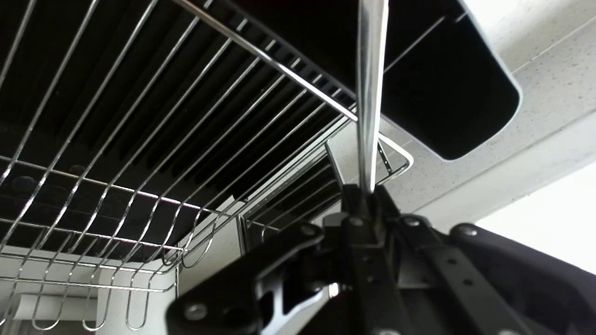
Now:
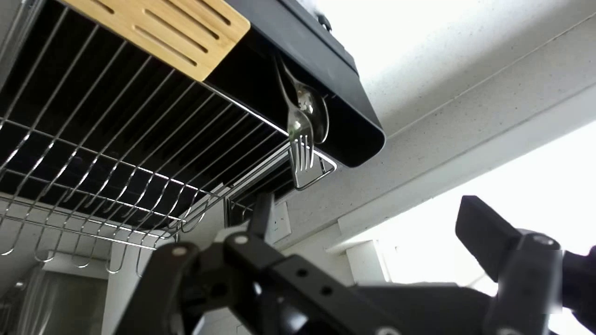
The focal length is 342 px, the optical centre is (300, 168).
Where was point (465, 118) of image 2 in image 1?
[553, 83]
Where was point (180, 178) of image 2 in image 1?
[174, 195]
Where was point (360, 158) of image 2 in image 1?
[469, 138]
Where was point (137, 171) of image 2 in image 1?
[110, 191]
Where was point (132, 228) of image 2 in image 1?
[117, 264]
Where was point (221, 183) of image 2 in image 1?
[232, 197]
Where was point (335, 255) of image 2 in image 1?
hidden
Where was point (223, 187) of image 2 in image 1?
[235, 202]
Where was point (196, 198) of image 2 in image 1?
[198, 220]
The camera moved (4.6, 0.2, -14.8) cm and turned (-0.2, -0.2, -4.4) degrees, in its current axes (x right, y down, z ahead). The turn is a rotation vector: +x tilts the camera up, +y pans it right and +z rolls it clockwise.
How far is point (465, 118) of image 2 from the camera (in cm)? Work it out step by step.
In image 1: (553, 83)
Lens distortion: small
With the camera's turn undone = (553, 83) rotated by (0.2, 0.2, 4.4) degrees = (561, 101)
Shift in x = 561 - 465 = 96 px
Pixels from centre = 561 - 300 = 261 px
Depth = (focal length · move right - pixels from centre · move ahead) / shift = (342 · 4.6 - 261 · (-14.8)) / 96 = (1573.2 - (-3862.8)) / 96 = 5436 / 96 = 56.6 cm
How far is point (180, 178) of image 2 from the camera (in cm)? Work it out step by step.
In image 1: (174, 195)
Lens distortion: small
With the camera's turn undone = (174, 195) rotated by (0.2, 0.2, 4.4) degrees = (174, 184)
Shift in x = 174 - 180 = -6 px, too small to triangulate
Estimated depth ≈ 51.5 cm
